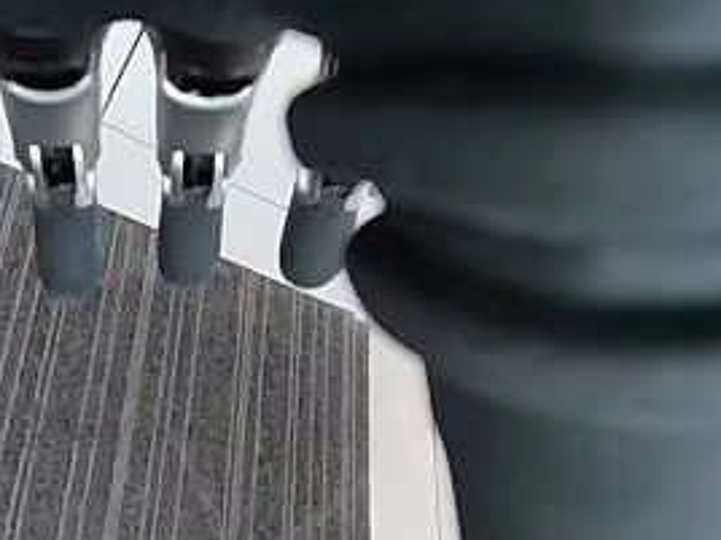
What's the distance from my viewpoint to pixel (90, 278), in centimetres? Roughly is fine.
In camera coordinates, pixel (90, 278) has a depth of 17 centimetres.
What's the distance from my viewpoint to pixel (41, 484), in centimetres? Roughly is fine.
In camera coordinates, pixel (41, 484) has a depth of 63 centimetres.
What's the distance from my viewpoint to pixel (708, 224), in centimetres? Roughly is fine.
In camera coordinates, pixel (708, 224) has a depth of 5 centimetres.
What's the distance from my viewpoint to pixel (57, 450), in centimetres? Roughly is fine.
In camera coordinates, pixel (57, 450) has a depth of 65 centimetres.
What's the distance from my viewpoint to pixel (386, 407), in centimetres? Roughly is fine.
In camera coordinates, pixel (386, 407) has a depth of 88 centimetres.
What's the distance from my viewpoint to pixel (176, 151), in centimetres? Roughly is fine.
In camera coordinates, pixel (176, 151) has a depth of 14 centimetres.
